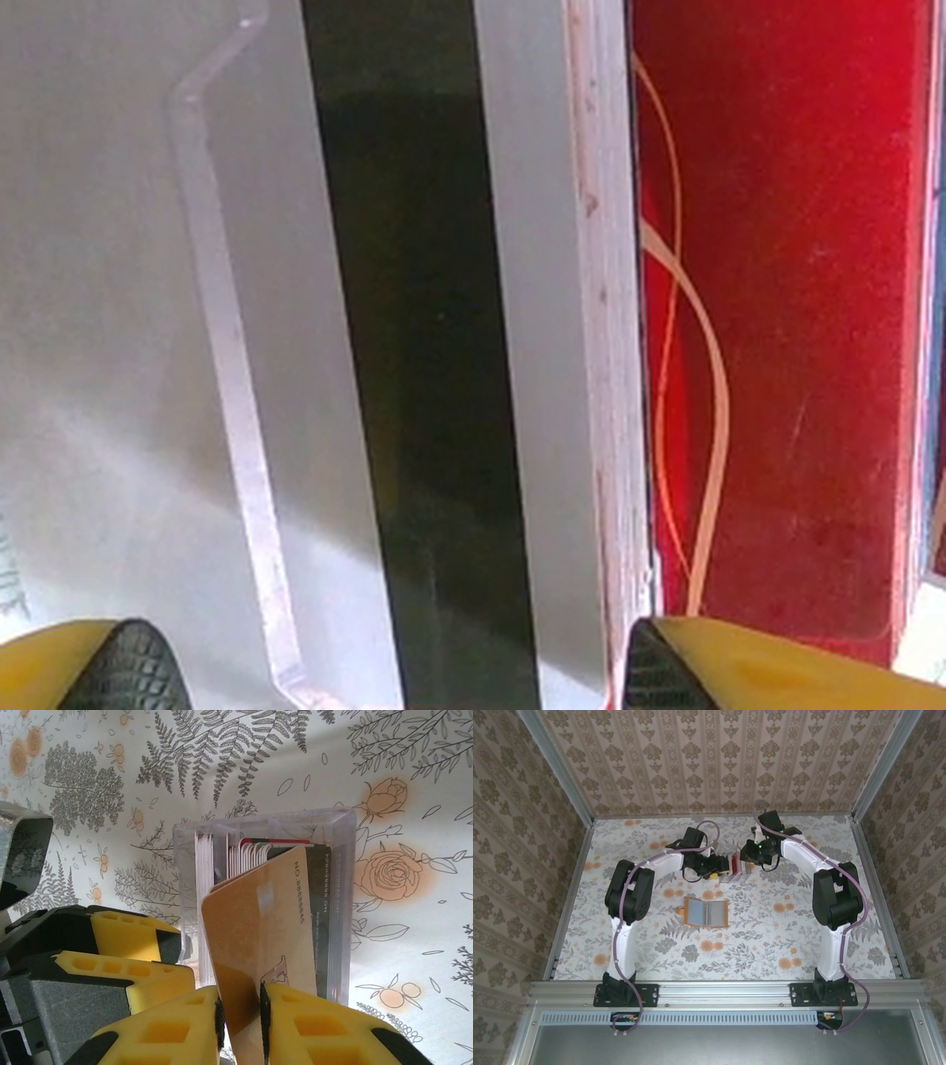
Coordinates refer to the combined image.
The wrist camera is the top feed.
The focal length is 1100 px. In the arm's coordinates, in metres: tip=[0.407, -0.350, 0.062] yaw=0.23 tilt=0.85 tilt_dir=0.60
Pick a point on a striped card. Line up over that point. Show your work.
Striped card: pixel (402, 207)
Going straight down, the gripper lands at: (349, 647)
Error right in the image ≈ -0.002 m
Error up in the image ≈ 0.040 m
Image right, in the arm's axes = (cos(yaw), sin(yaw)) = (cos(0.23), sin(0.23)) = (0.974, 0.228)
Image up, in the arm's axes = (-sin(yaw), cos(yaw)) = (-0.228, 0.974)
Move = error right × image right + error up × image up = -0.002 × (0.974, 0.228) + 0.040 × (-0.228, 0.974) = (-0.011, 0.039) m
Target = tip + move = (0.407, -0.350) + (-0.011, 0.039) = (0.396, -0.311) m
Length of the move = √((-0.011)² + 0.039²) = 0.041 m
Already lined up (within 0.02 m)? 0.041 ≥ 0.02, so no
